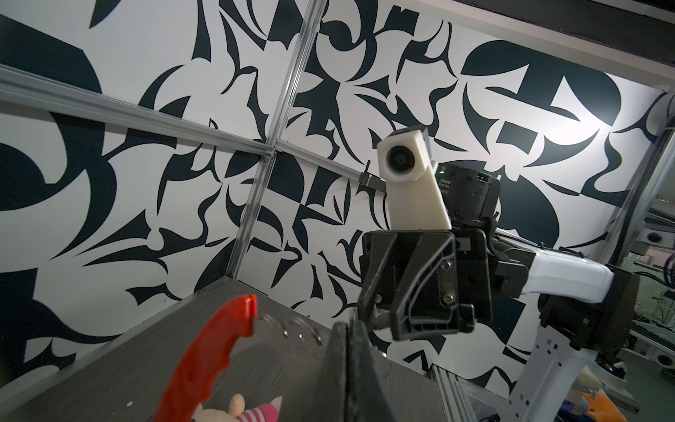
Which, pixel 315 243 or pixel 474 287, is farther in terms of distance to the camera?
pixel 315 243

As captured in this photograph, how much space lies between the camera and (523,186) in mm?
683

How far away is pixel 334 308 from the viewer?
79.9 centimetres

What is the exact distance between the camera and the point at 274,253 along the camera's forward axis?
82.0 centimetres

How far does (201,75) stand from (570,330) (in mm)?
774

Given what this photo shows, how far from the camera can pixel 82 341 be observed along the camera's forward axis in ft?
1.39

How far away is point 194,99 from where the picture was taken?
1.533ft

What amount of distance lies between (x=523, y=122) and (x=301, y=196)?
2.271 feet

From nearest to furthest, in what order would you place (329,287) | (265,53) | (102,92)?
(102,92) → (265,53) → (329,287)

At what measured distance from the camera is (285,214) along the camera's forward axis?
0.81m

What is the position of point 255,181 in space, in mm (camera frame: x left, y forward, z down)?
(303, 786, -63)

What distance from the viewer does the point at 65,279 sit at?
0.37 m

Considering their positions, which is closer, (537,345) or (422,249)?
(422,249)

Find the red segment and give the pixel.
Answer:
(208,358)

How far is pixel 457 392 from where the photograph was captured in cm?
68.6

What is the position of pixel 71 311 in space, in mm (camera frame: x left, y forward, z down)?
(455, 391, 170)

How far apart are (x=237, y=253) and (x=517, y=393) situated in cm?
79.9

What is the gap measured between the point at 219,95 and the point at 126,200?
0.871ft
